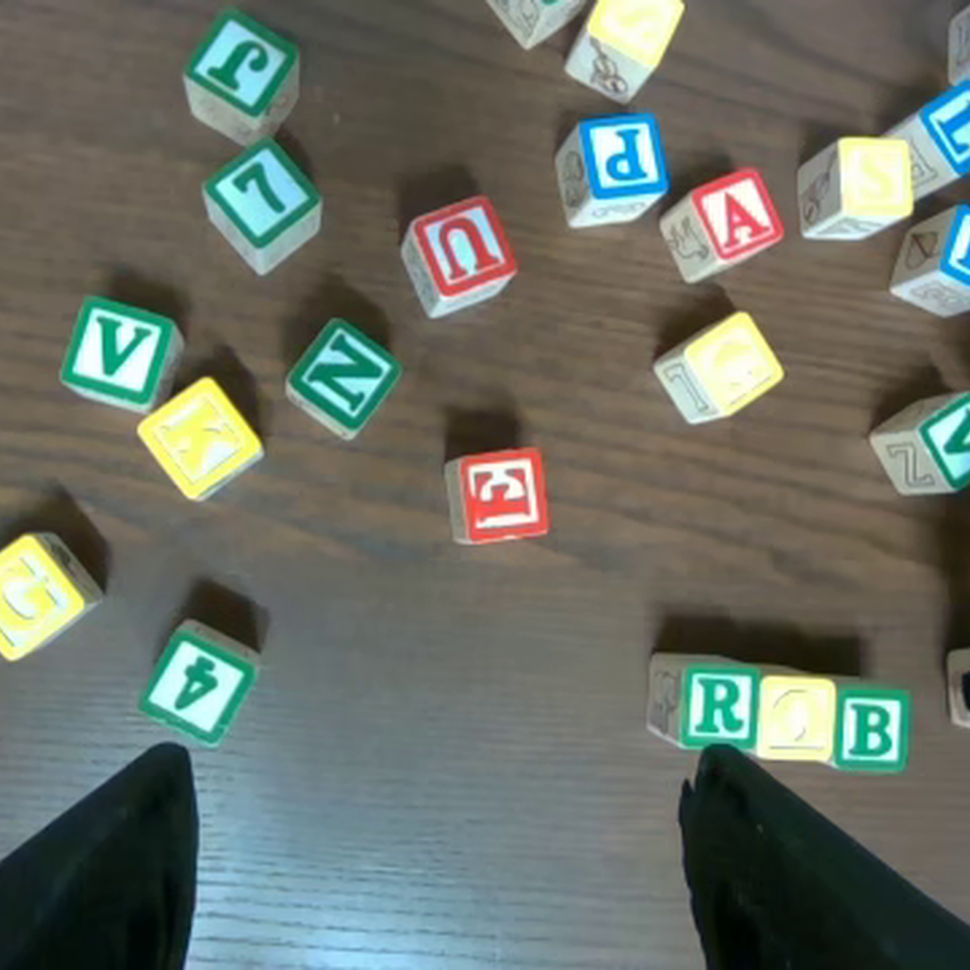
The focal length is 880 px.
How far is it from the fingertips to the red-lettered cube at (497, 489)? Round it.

8 in

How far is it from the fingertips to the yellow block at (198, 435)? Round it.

8 in

